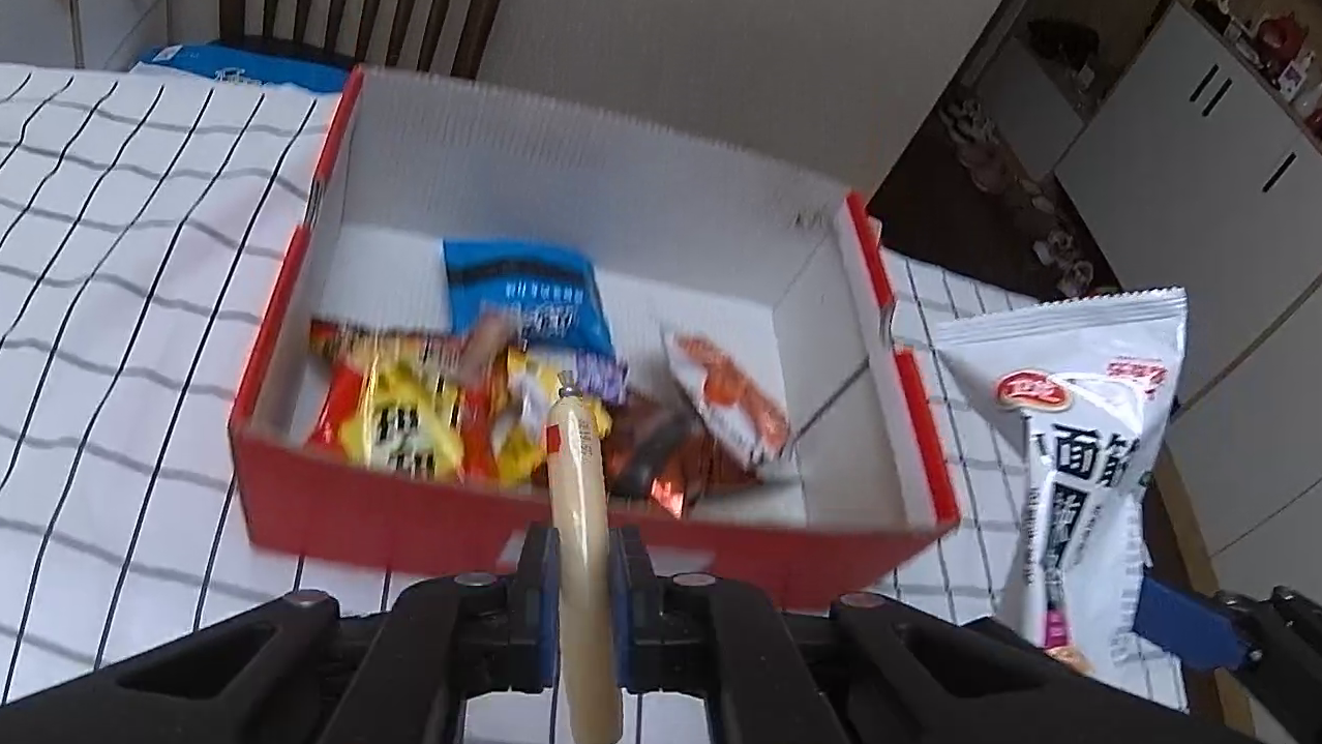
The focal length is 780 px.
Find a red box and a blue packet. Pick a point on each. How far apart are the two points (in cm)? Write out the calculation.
Red box: pixel (743, 247), depth ~ 44.4 cm
Blue packet: pixel (547, 286), depth ~ 40.3 cm
Difference in the image plane ~ 11.5 cm
Depth difference = 44.4 - 40.3 = 4.1 cm
Total distance = sqrt(difference in the image plane**2 + depth difference**2) = sqrt(11.5**2 + 4.1**2) = 12.2 cm
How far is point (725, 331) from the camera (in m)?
0.463
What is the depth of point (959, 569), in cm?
40.8
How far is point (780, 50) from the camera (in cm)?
113.8
